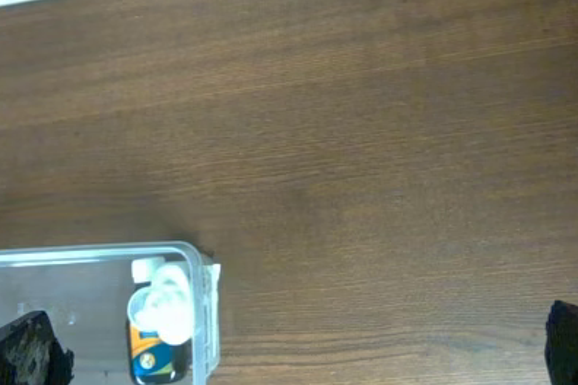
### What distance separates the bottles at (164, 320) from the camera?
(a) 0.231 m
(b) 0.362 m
(b) 0.362 m

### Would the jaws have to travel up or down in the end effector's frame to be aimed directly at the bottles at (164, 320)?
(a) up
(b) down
(b) down

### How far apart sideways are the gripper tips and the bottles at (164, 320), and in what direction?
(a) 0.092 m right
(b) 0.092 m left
(b) 0.092 m left

